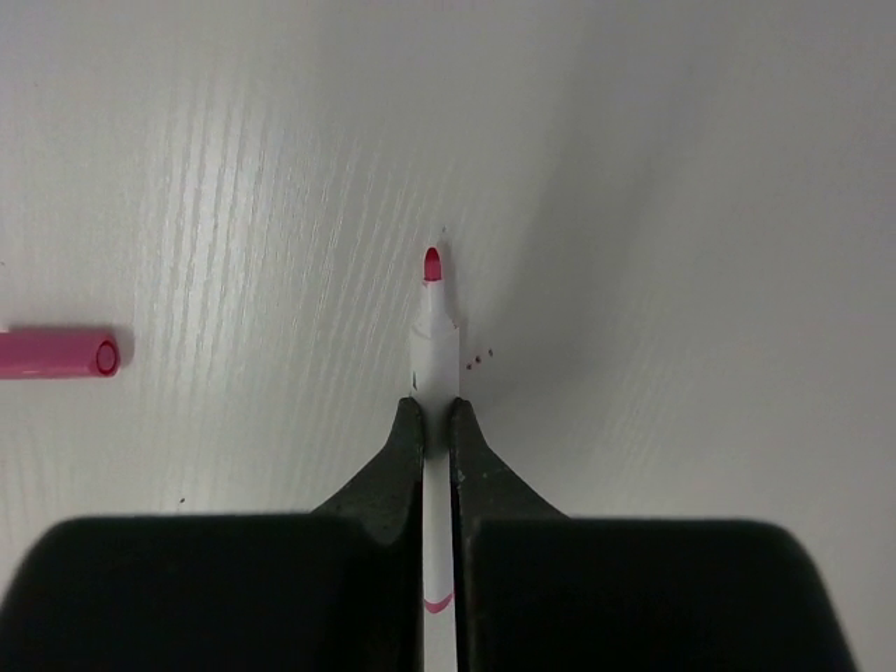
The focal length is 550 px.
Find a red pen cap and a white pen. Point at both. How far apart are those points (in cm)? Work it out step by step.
Red pen cap: at (32, 353), depth ≈ 14.2 cm
White pen: at (434, 329), depth ≈ 13.8 cm
Difference in the image plane ≈ 10.6 cm
Depth difference = 14.2 - 13.8 = 0.4 cm
Straight-line distance = √(difference in the image plane² + depth difference²) = √(10.6² + 0.4²) = 10.6 cm
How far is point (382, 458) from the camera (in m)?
0.102
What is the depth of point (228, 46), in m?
0.119
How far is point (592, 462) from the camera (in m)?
0.160
